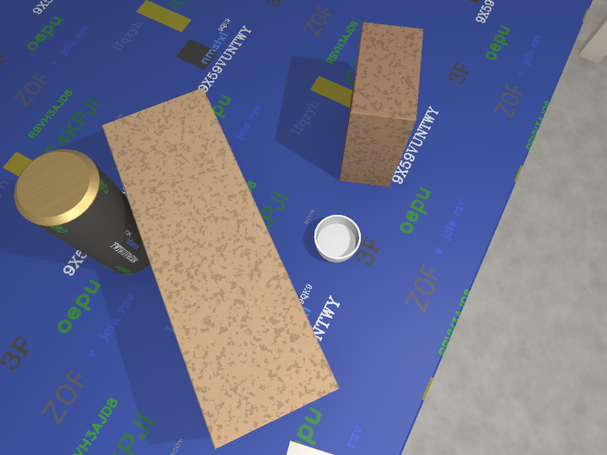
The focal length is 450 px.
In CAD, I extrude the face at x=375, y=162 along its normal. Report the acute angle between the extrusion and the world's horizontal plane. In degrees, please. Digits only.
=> 0
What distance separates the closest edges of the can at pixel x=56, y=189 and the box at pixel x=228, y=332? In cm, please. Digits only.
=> 0.4
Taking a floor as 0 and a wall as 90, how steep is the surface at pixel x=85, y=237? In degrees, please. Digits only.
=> 90
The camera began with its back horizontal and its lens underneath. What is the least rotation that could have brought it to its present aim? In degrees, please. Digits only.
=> 20
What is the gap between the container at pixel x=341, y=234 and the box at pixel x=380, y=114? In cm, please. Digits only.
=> 4.2
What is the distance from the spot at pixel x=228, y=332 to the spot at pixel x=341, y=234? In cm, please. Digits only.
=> 15.6
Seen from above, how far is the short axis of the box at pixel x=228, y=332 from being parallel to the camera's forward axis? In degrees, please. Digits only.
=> 66
